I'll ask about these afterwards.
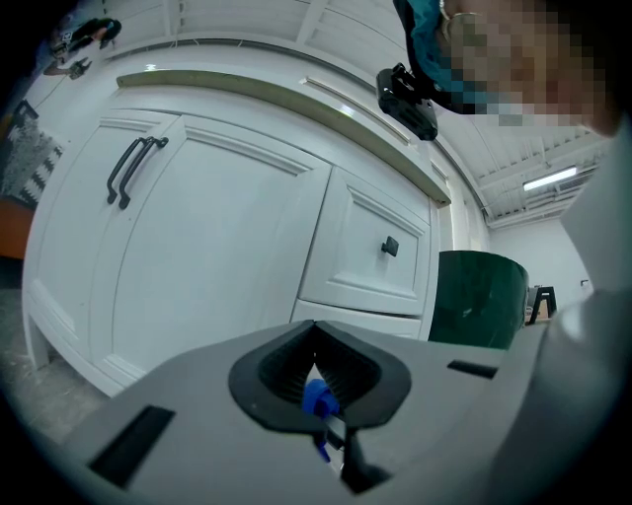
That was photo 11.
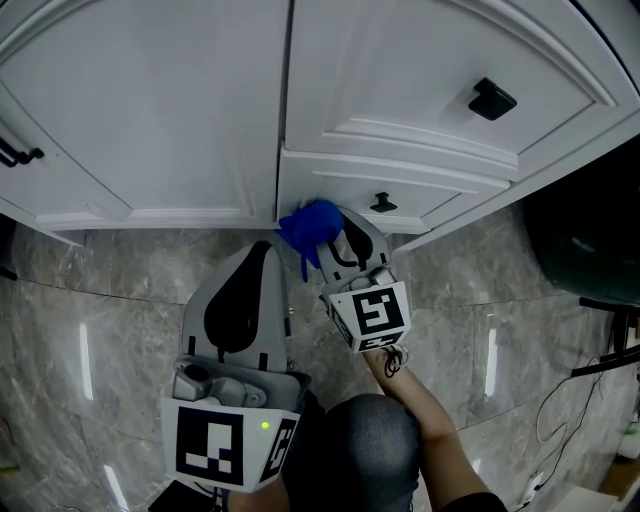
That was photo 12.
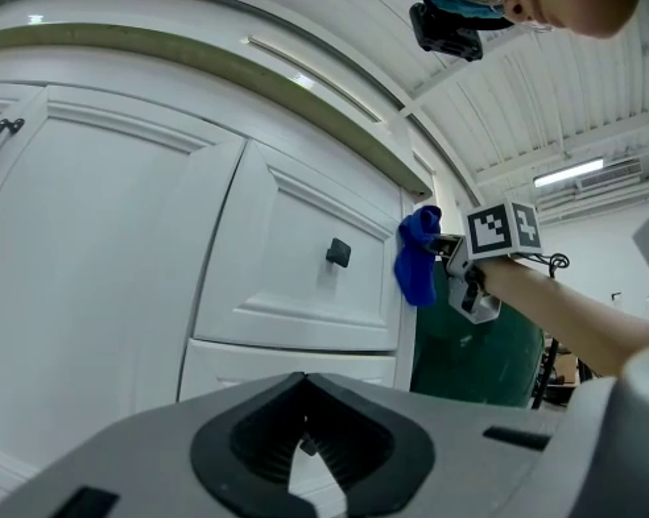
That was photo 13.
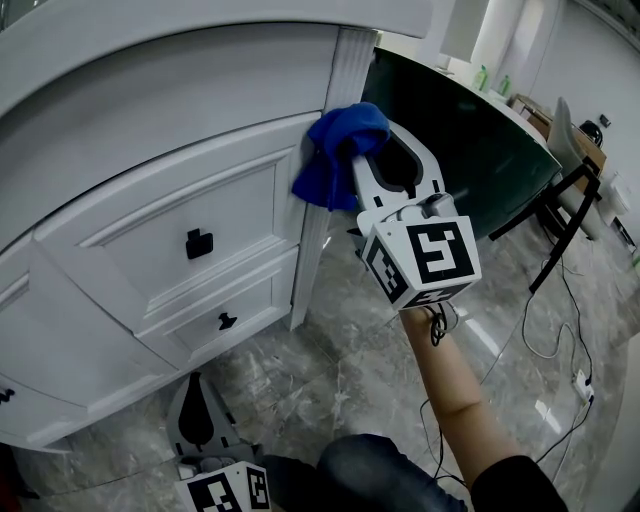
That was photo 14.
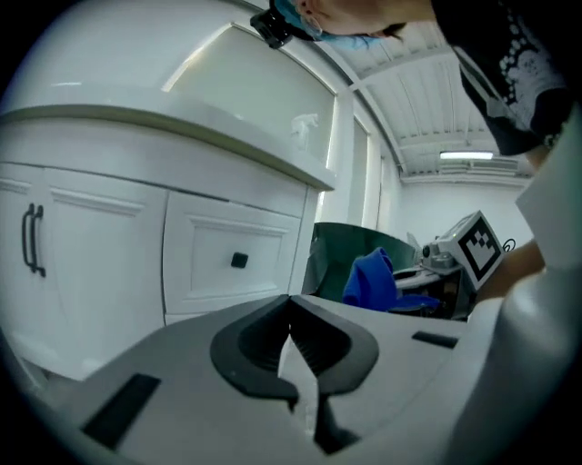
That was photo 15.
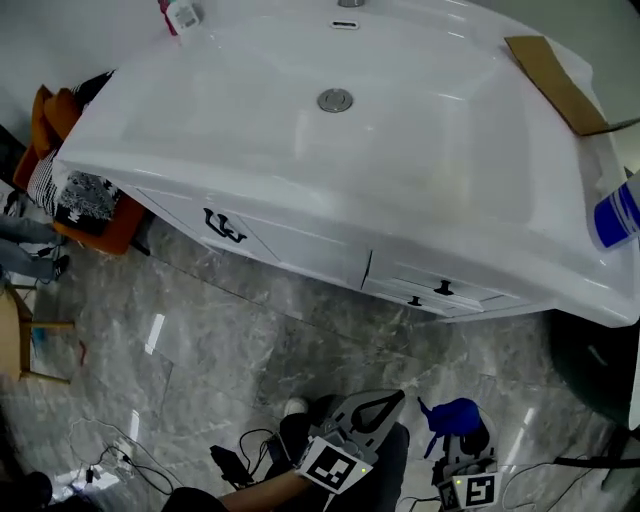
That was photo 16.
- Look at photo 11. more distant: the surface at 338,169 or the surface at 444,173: The surface at 444,173.
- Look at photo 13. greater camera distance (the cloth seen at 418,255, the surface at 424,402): The cloth seen at 418,255.
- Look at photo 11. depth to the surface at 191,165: 16.0 cm.
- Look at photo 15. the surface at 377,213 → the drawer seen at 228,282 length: 321.2 cm.
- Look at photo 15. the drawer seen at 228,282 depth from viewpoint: 26.4 cm.
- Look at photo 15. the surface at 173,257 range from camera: 19.0 cm.
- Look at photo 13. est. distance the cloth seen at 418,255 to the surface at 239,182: 29.4 cm.
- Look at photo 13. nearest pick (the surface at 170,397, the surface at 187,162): The surface at 170,397.
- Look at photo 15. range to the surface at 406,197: 302.6 cm.
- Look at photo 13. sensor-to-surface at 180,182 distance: 15.9 cm.
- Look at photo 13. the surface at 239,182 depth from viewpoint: 19.3 cm.
